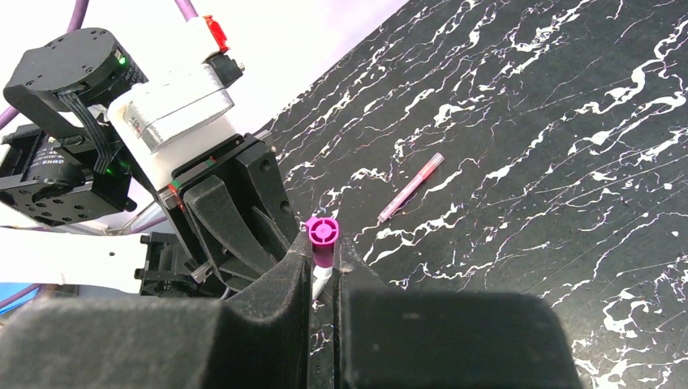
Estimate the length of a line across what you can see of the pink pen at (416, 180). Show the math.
Actual size: about 12.0 cm
Edge pixels: (380, 220), (441, 154)
Size in pixels = sqrt((441 - 380)^2 + (220 - 154)^2) = 90 px
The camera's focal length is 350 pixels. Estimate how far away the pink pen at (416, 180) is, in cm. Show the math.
Distance = focal length * actual size / size in pixels = 350 * 12.0 / 90 = 46.7 cm
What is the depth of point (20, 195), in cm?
25.2
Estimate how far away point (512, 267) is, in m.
0.38
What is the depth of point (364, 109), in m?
0.58
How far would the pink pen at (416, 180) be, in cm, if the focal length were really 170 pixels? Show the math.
Distance = focal length * actual size / size in pixels = 170 * 12.0 / 90 = 22.7 cm
